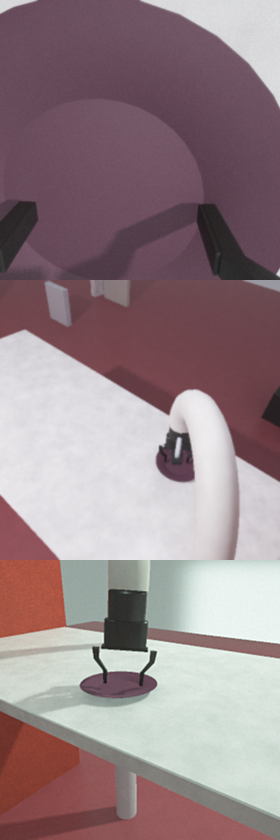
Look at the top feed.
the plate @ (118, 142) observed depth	11 cm
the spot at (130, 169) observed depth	11 cm
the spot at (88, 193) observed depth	12 cm
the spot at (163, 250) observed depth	12 cm
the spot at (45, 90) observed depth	10 cm
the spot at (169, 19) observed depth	9 cm
